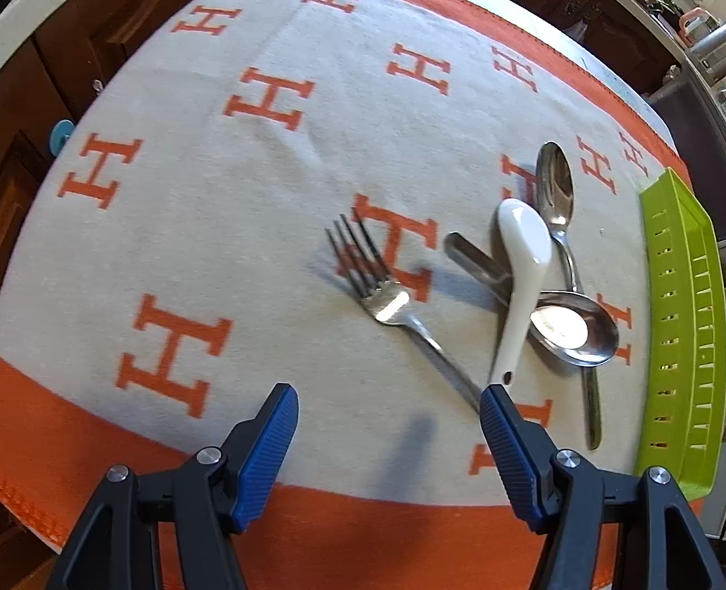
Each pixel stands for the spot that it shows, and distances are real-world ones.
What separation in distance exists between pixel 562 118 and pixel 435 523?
32.7 centimetres

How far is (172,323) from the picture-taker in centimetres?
13.4

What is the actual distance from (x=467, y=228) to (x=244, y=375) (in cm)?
13.7

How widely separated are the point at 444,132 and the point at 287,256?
5.03 inches

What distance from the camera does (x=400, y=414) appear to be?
0.487ft

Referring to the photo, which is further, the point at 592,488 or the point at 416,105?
the point at 416,105

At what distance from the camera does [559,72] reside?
0.863 feet

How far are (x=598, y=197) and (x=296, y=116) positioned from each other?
0.239 meters

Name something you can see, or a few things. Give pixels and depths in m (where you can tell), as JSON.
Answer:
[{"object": "fork", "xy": [382, 295], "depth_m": 0.158}, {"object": "white ceramic spoon", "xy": [521, 262], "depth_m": 0.164}, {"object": "green tray", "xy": [683, 317]}]

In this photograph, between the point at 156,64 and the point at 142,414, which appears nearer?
the point at 142,414

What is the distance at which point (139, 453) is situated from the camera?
11.7 cm

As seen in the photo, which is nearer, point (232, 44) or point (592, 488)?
point (592, 488)

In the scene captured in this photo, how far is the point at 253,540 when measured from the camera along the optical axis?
11.9cm

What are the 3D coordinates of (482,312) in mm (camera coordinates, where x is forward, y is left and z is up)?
(170, -63, -9)

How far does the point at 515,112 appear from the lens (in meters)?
0.218

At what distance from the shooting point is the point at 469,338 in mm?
165

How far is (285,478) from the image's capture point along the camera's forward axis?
0.427ft

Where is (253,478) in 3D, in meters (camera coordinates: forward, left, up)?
(0.075, 0.029, -0.047)
